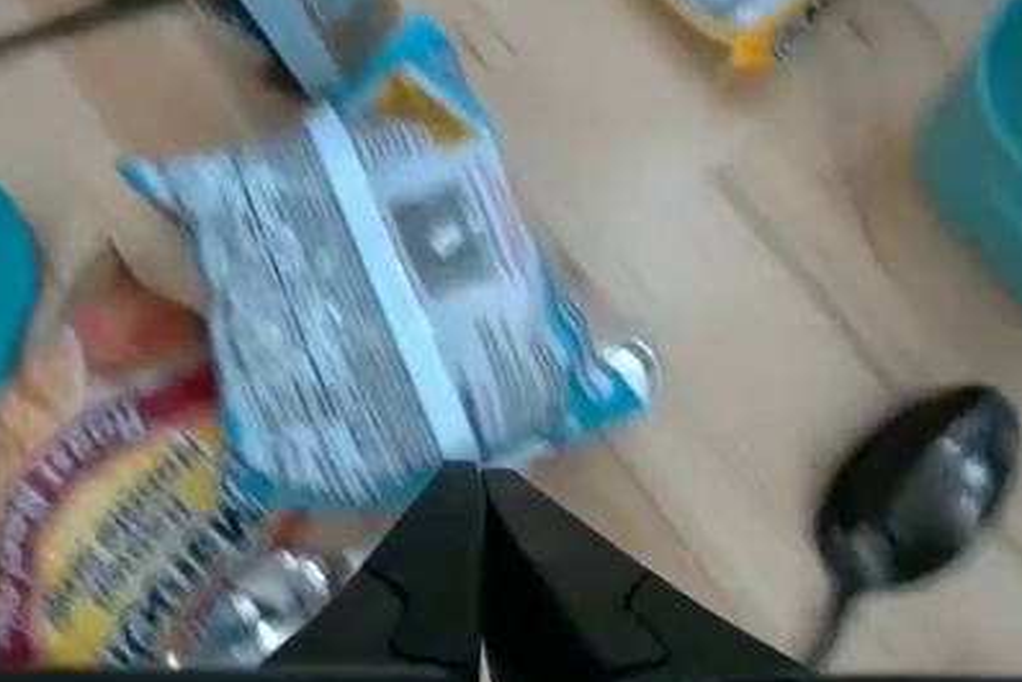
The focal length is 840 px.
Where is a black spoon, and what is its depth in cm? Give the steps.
Location: (922, 482)
Edge pixels: (845, 460), (942, 571)
Size in the image = sqrt((942 - 845)**2 + (571 - 460)**2) = 147 px
True size ~ 4.1 cm
Depth = focal length * true size / size in the image = 840 * 4.1 / 147 = 23.4 cm
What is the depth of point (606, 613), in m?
0.066
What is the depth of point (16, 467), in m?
0.243
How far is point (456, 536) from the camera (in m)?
0.081
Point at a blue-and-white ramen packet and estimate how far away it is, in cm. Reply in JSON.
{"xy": [413, 359], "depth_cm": 22.4}
